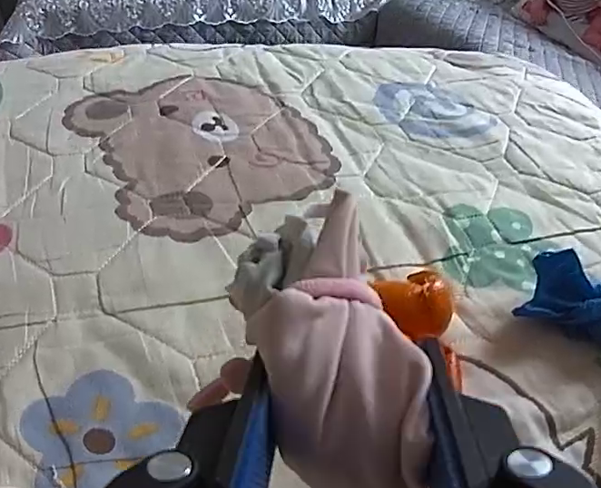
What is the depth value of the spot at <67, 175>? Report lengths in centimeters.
38.7cm, roughly.
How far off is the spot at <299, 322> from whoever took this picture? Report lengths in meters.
That's 0.115m.
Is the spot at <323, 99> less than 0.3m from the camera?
No.
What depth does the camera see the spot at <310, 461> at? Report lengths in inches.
That's 4.4in.
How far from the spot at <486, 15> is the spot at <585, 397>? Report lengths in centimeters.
About 130.9cm apart.
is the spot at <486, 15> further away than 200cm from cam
No.
